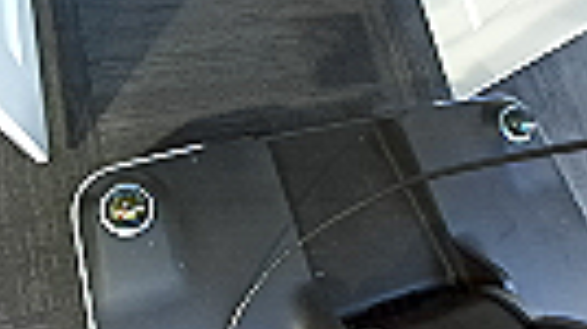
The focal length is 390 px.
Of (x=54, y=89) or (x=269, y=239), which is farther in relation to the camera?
(x=54, y=89)

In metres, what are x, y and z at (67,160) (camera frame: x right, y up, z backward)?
(-0.382, 0.008, -0.641)

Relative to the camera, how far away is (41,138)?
54.5 centimetres

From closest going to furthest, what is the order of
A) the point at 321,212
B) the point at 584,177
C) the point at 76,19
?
the point at 321,212 → the point at 76,19 → the point at 584,177

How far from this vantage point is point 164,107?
729 mm

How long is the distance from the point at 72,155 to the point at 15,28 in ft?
0.708

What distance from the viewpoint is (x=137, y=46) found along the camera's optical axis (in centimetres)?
74.5

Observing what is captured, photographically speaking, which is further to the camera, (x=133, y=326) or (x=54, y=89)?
(x=54, y=89)

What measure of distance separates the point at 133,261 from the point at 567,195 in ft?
1.958

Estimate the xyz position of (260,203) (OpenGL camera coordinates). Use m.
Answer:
(-0.038, -0.046, -0.451)

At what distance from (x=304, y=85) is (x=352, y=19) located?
0.705ft

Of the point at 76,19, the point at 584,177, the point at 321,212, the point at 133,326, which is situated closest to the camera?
the point at 133,326

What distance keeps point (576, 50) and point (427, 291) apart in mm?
962

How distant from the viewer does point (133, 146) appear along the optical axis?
2.259 ft

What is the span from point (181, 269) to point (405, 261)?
279 mm

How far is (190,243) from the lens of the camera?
0.409 m

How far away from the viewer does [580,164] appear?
100.5 cm

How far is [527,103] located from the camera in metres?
1.008

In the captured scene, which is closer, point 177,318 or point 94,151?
point 177,318

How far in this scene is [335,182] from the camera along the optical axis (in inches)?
21.11

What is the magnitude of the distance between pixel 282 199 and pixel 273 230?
39mm

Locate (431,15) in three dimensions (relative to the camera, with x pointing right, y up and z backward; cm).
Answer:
(30.7, 33.3, -92.9)

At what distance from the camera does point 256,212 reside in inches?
17.53
